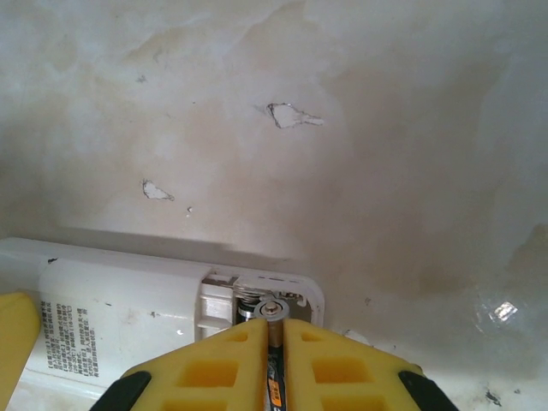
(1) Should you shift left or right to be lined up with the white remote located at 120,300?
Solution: Left.
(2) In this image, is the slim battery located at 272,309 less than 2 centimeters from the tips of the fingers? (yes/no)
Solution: Yes.
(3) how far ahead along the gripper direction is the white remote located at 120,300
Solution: About 1.3 centimeters, forward only.
